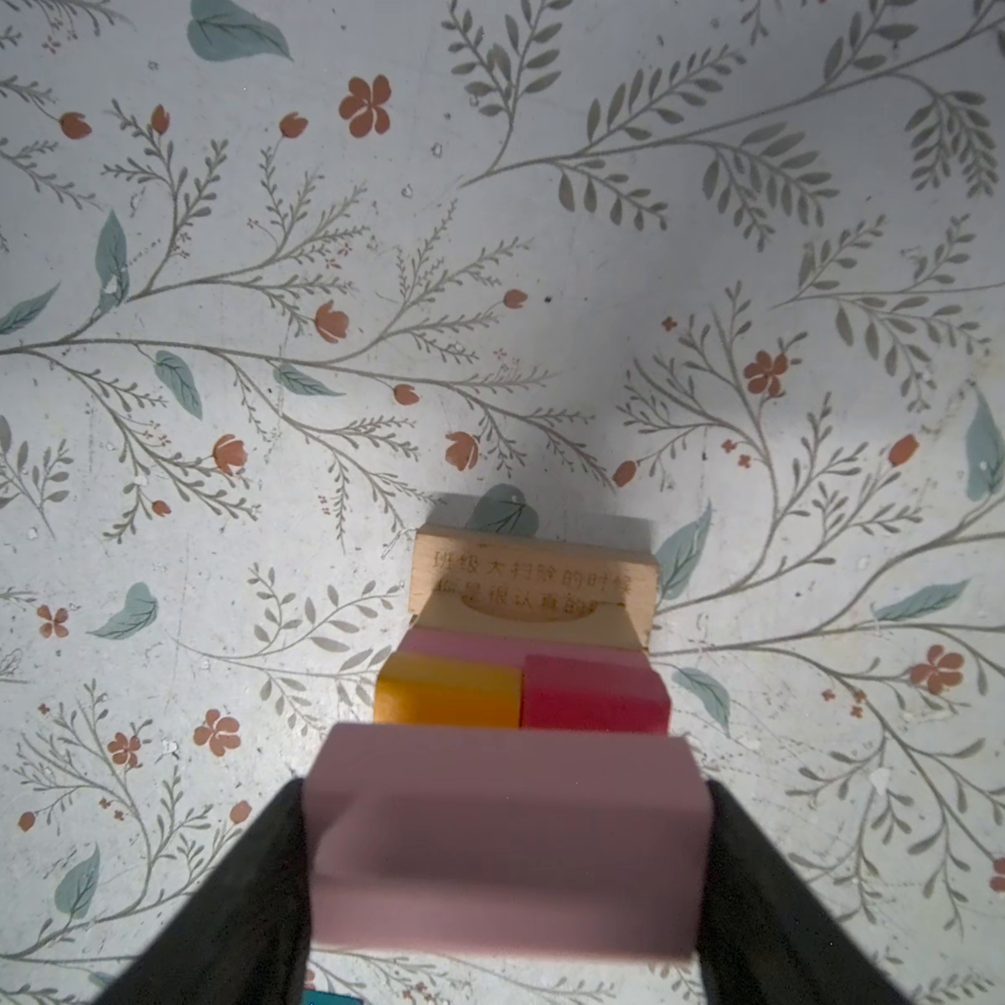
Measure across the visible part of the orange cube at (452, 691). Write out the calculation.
Actual size ≈ 3.0 cm
Edge pixels: (375, 687), (521, 696)
Apparent size = √((521 − 375)² + (696 − 687)²) = 146 px
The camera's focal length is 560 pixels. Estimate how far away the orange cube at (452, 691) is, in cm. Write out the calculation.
Distance from the camera = focal length × actual size / apparent size = 560 × 3.0 / 146 = 11.5 cm
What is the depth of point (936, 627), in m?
0.180
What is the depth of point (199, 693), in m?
0.199
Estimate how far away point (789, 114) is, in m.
0.163
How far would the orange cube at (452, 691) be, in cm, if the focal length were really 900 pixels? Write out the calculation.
Distance from the camera = focal length × actual size / apparent size = 900 × 3.0 / 146 = 18.5 cm
